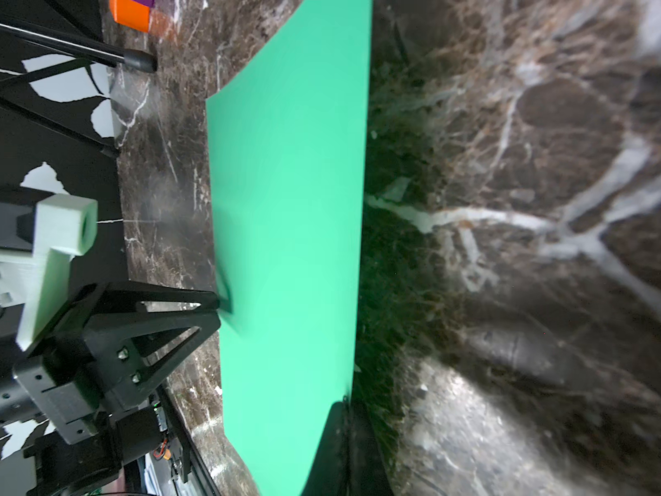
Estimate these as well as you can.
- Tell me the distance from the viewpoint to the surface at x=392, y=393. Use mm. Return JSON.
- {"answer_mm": 122}
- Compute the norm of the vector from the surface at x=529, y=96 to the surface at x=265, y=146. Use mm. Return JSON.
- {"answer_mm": 131}
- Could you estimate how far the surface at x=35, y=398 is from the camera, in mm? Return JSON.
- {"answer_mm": 160}
